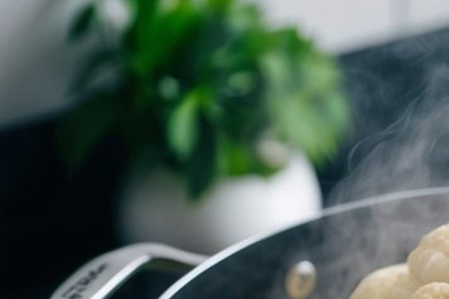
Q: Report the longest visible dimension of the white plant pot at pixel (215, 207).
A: Roughly 0.09 m.
